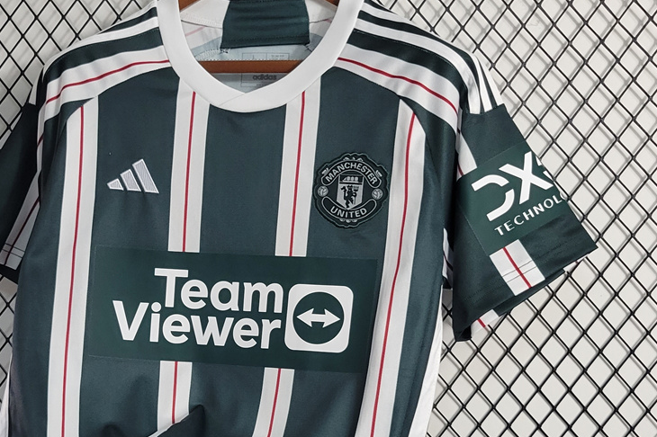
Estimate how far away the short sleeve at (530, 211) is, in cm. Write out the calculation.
Endpoints: (465, 106), (465, 339)
Real size ~ 23.5 cm
Apparent size = 339 - 106 = 233 px
Focal length ~ 970 px
Depth = focal length * real size / apparent size = 970 * 23.5 / 233 = 97.8 cm
